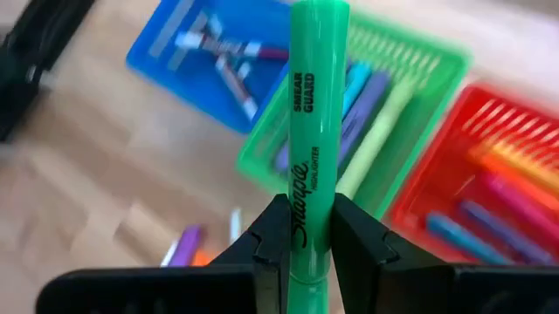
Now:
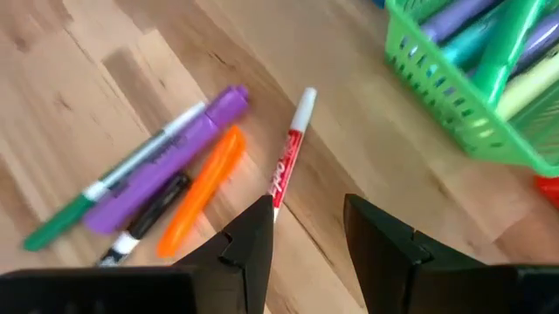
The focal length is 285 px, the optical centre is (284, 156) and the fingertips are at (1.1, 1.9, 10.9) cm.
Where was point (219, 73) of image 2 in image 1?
[181, 219]
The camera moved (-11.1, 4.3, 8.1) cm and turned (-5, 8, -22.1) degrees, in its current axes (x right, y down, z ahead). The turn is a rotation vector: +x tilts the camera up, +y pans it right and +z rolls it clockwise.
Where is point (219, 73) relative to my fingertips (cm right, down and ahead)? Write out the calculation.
Same point in image 1: (181, 219)
Lens distortion: small
With the camera's turn undone = (181, 219) rotated by (5, -8, 22.1) degrees = (123, 144)
Shift in x = 123 - 219 = -96 px
Pixels from centre = 123 - 284 = -161 px
Depth = (focal length * move right - pixels from centre * move ahead) / shift = (285 * (-11.1) - (-161) * 8.1) / (-96) = (-3163.5 - (-1304.1)) / (-96) = -1859.4 / (-96) = 19.4 cm
Right of the camera = (x - centre x) * depth / focal length = (219 - 284) * 19.4 / 285 = -4.4 cm
Down from the camera = (y - centre y) * depth / focal length = (73 - 156) * 19.4 / 285 = -5.6 cm
Offset = (right, down, depth) - fingertips = (-4.4, -5.6, 19.4) - (1.1, 1.9, 10.9) = (-5.5, -7.5, 8.5) cm
Between the fingers? no
